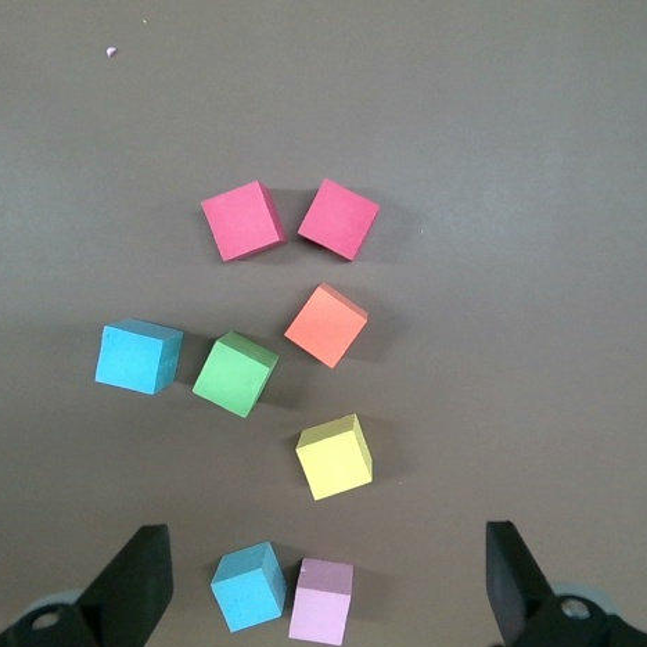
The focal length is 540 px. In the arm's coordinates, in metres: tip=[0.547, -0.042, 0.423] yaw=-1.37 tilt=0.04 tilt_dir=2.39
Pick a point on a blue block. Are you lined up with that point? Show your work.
Blue block: at (137, 349)
Going straight down, the gripper lands at: (362, 335)
Gap right in the image ≈ -0.221 m
Gap up in the image ≈ -0.002 m
Image right, in the arm's axes = (cos(yaw), sin(yaw)) = (cos(-1.37), sin(-1.37)) = (0.199, -0.980)
Image up, in the arm's axes = (-sin(yaw), cos(yaw)) = (0.980, 0.199)
Move = gap right * image right + gap up * image up = -0.221 * (0.199, -0.980) + (-0.002) * (0.980, 0.199) = (-0.046, 0.216) m
Target = tip + move = (0.547, -0.042) + (-0.046, 0.216) = (0.501, 0.174) m
Distance to move = sqrt((-0.046)^2 + 0.216^2) = 0.221 m
Lined up (within 0.02 m)? 0.221 >= 0.02, so no
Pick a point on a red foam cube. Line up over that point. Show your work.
Red foam cube: at (243, 215)
Going straight down, the gripper lands at: (362, 335)
Gap right in the image ≈ -0.110 m
Gap up in the image ≈ 0.126 m
Image right, in the arm's axes = (cos(yaw), sin(yaw)) = (cos(-1.37), sin(-1.37)) = (0.199, -0.980)
Image up, in the arm's axes = (-sin(yaw), cos(yaw)) = (0.980, 0.199)
Move = gap right * image right + gap up * image up = -0.110 * (0.199, -0.980) + 0.126 * (0.980, 0.199) = (0.102, 0.133) m
Target = tip + move = (0.547, -0.042) + (0.102, 0.133) = (0.649, 0.091) m
Distance to move = sqrt(0.102^2 + 0.133^2) = 0.168 m
Lined up to begin with (within 0.02 m)? 0.168 >= 0.02, so no
